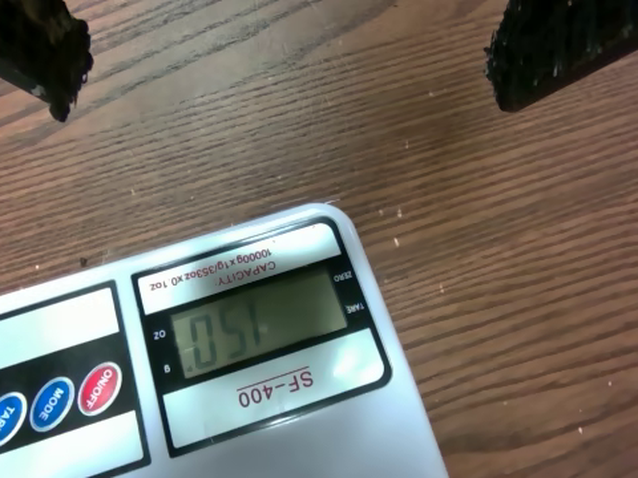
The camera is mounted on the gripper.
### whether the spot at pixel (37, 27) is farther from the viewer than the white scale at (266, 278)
no

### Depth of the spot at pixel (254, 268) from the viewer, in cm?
Maybe 13.7cm.

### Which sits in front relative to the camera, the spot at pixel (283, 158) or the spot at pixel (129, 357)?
the spot at pixel (129, 357)

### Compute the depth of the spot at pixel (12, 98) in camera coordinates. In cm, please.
The depth is 15.6cm.

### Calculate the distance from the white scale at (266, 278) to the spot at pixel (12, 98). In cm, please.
Roughly 12.4cm in a straight line.

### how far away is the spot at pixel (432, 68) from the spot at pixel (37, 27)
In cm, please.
roughly 14.3cm

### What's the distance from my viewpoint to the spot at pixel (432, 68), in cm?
17.7cm from the camera.

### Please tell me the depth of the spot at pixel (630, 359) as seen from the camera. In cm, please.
Close to 16.1cm.

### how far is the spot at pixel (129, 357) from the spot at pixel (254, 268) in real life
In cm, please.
~4.7cm

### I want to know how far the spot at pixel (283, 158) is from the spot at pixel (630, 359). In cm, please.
That's roughly 14.2cm.

